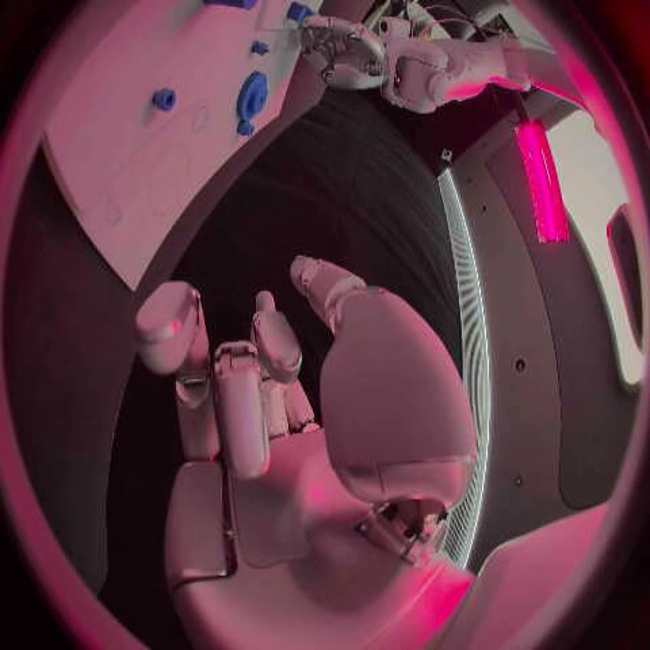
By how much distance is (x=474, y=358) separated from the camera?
1.33 metres

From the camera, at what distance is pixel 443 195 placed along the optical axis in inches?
80.08

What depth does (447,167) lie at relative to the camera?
1.97 meters

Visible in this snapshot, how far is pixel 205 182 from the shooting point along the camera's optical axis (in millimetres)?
192

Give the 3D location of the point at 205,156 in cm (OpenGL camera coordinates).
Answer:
(-14.3, 16.6, -16.2)

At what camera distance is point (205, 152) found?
0.518 feet

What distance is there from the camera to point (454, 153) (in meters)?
1.73

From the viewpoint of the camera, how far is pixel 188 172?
0.15 m

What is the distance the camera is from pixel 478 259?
145.0 cm

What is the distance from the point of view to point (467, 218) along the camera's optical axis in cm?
161.8
